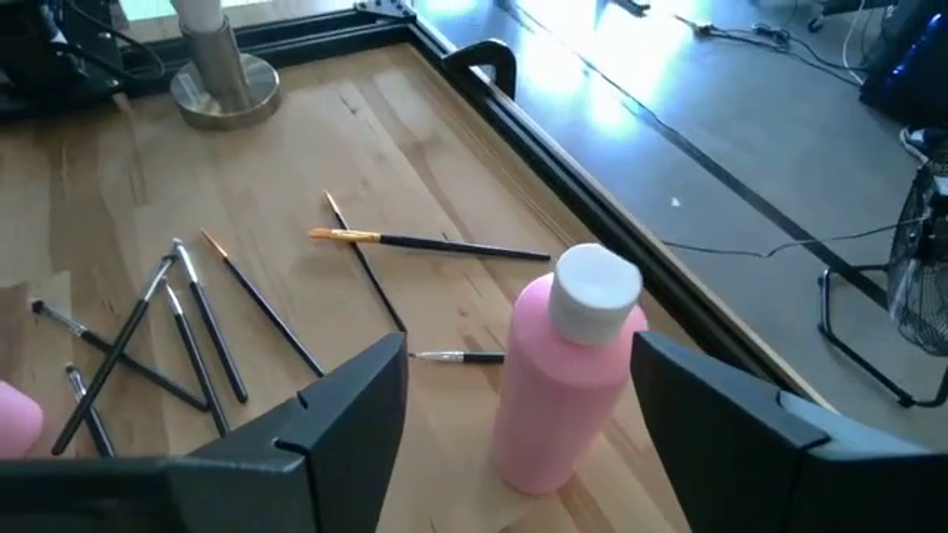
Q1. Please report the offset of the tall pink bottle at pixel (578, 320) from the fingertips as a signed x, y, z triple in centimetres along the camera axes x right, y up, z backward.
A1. (1.9, 0.2, -4.0)

